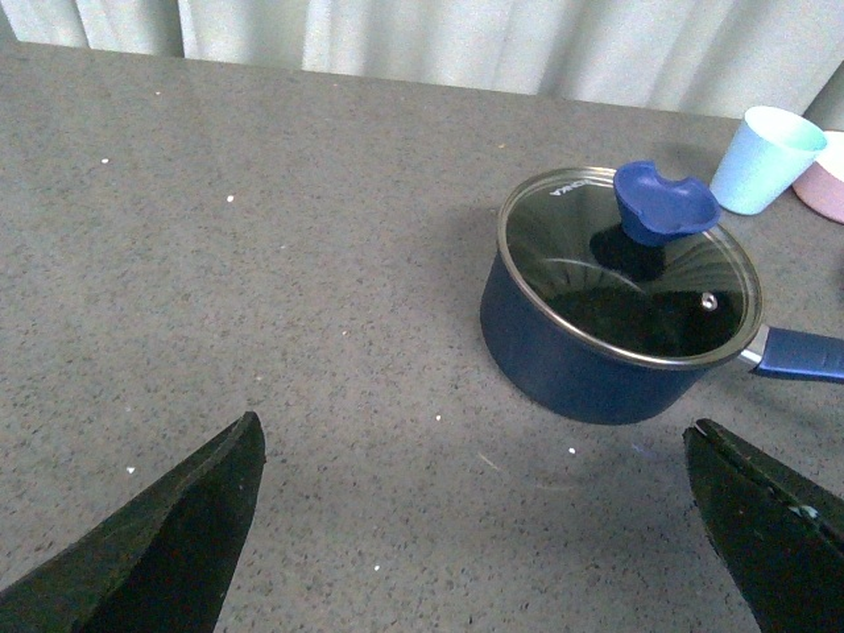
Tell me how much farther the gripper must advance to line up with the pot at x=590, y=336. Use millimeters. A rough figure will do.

162mm

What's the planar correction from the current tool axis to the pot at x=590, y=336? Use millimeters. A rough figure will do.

right 82mm and down 77mm

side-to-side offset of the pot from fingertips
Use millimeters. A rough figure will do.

right 82mm

